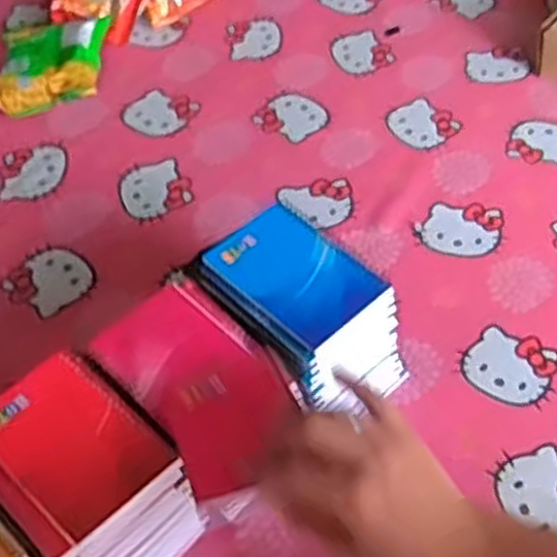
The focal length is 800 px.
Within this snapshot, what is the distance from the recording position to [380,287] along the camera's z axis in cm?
60.9

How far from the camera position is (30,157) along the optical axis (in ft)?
3.17

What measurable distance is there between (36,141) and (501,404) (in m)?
0.61

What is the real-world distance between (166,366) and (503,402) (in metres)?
0.29

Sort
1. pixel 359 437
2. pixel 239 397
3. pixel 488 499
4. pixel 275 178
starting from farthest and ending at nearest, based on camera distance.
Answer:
pixel 275 178
pixel 488 499
pixel 239 397
pixel 359 437

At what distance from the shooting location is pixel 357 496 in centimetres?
44.9

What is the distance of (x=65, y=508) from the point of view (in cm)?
54.5

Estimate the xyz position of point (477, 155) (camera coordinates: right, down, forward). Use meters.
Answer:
(0.226, -0.141, 0.885)

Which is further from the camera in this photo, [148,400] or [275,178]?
[275,178]

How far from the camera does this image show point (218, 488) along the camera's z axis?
0.49m

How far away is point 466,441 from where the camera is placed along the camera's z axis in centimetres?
66.3

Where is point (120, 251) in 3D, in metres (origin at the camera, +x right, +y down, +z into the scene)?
(-0.158, -0.028, 0.859)

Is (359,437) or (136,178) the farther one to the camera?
(136,178)

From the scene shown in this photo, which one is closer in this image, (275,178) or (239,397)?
(239,397)

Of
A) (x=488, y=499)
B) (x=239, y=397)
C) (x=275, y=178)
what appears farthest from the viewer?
(x=275, y=178)

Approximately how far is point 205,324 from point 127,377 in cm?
6.9

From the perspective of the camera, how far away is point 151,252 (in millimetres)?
852

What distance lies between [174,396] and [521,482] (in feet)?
0.95

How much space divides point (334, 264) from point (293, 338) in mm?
70

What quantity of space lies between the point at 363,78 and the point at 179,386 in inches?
21.64

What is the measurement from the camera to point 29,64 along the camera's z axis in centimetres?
99.0

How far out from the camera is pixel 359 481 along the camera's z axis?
1.472 ft

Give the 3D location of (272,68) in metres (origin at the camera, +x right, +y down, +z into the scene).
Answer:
(-0.005, -0.265, 1.022)
